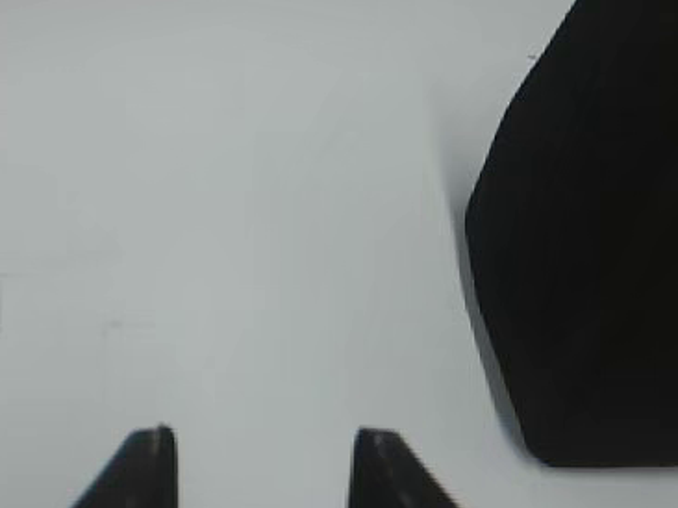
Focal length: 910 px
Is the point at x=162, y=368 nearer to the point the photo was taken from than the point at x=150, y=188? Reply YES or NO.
YES.
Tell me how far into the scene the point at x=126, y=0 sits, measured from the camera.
0.513 m.
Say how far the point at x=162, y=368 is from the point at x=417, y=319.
0.116 m.
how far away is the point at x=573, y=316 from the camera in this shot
0.352 m.
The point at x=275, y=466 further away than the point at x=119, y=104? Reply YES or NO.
NO.
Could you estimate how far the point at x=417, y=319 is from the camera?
0.411 m.
